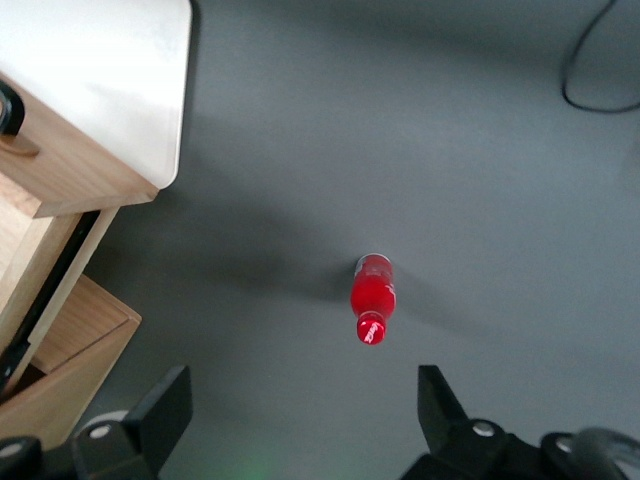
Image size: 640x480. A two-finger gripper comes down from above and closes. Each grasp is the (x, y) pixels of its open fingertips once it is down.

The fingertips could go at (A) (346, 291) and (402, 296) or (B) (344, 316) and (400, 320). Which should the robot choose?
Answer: B

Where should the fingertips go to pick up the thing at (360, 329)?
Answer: [[347, 311], [398, 312]]

